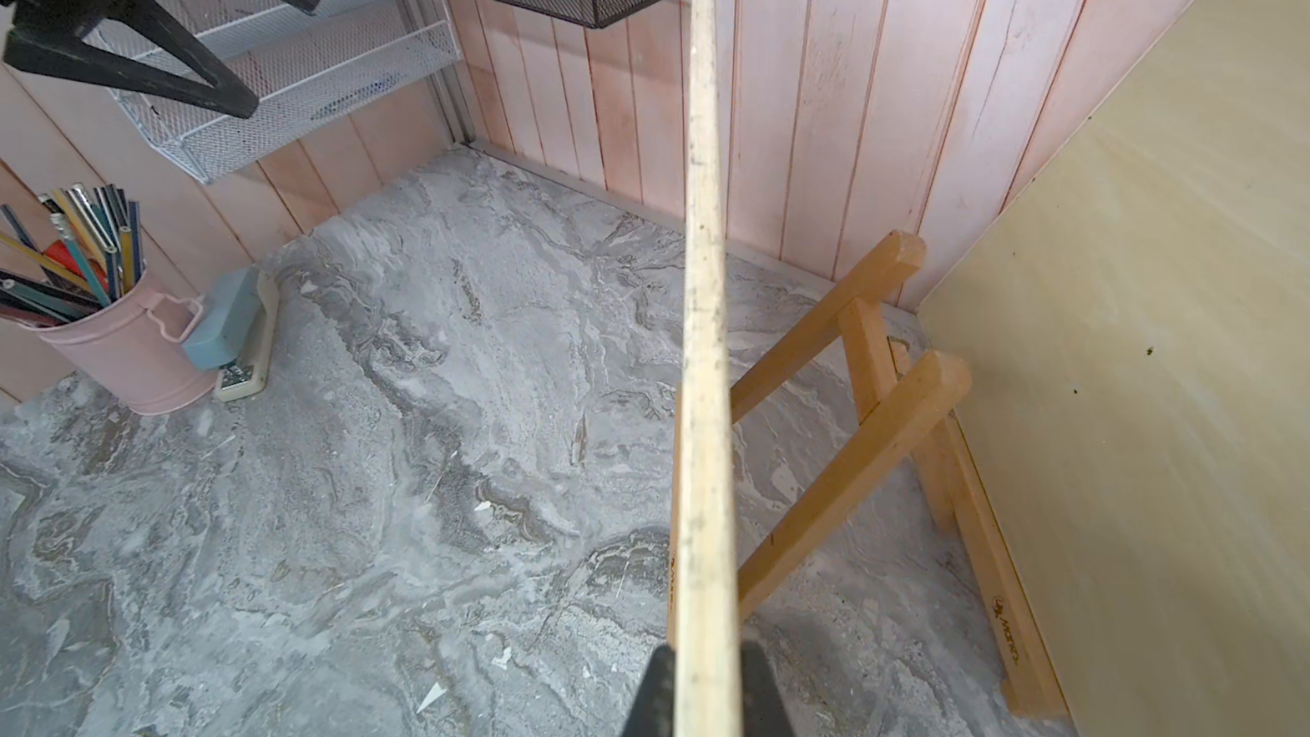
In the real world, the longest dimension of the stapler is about 13.5 centimetres.
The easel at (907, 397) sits 23.7 centimetres from the camera.
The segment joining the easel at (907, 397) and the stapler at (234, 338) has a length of 62.7 centimetres.
